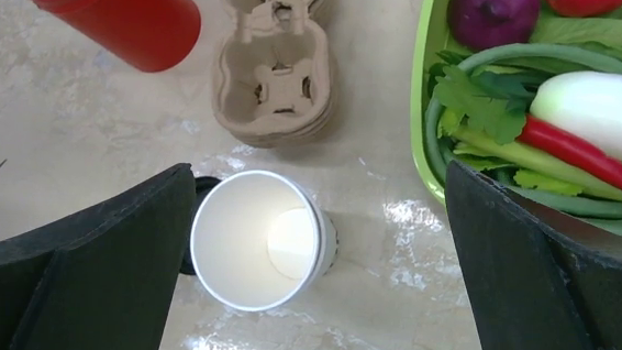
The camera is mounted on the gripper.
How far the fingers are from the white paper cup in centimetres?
approximately 26.8 cm
